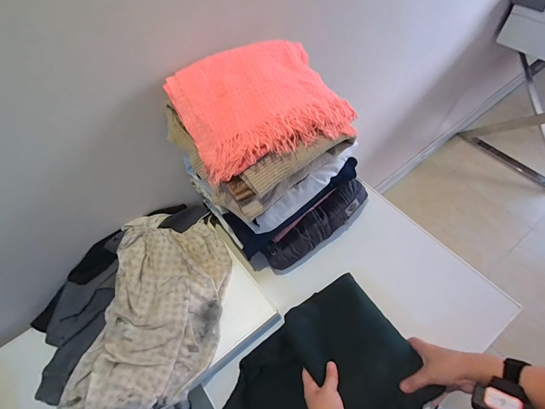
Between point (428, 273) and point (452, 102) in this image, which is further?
point (452, 102)

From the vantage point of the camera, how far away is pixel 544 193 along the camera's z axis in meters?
1.493

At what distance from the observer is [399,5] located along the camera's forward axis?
3.754 feet

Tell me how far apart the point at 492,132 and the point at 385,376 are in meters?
1.604

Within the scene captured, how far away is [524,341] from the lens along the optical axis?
4.128 ft

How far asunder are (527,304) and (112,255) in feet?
5.282

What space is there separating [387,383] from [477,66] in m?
1.406

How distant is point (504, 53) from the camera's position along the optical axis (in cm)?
127.3

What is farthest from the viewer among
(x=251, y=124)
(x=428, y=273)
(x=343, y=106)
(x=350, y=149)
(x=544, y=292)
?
(x=544, y=292)

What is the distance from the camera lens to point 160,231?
0.667m

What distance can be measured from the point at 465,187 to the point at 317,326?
53.83 inches

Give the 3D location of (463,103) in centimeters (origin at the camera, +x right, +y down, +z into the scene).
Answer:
(94.1, -49.7, 148.8)

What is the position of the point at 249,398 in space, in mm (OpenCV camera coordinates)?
(-41, 356, 555)

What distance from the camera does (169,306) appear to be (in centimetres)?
58.8

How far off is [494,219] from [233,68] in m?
1.508

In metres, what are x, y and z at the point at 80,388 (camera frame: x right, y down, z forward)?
(-0.327, 0.314, 0.516)

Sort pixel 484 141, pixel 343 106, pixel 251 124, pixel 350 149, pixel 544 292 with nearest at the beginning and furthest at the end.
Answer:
pixel 251 124 < pixel 343 106 < pixel 350 149 < pixel 544 292 < pixel 484 141

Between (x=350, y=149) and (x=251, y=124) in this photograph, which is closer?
(x=251, y=124)

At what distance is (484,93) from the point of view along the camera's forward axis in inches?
57.16

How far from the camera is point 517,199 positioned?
1.494 meters

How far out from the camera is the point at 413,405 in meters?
0.487

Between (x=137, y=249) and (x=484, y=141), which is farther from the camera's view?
(x=484, y=141)

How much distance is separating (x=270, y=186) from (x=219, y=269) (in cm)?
27.4
